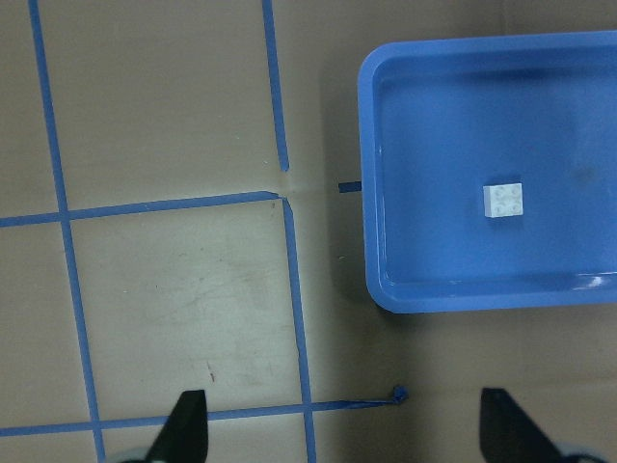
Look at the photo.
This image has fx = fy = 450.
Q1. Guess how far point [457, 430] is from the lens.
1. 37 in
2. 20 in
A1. 2.

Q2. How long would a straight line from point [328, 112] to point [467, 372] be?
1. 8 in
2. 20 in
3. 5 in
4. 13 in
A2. 4.

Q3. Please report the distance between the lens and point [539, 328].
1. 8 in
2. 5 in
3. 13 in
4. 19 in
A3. 4.

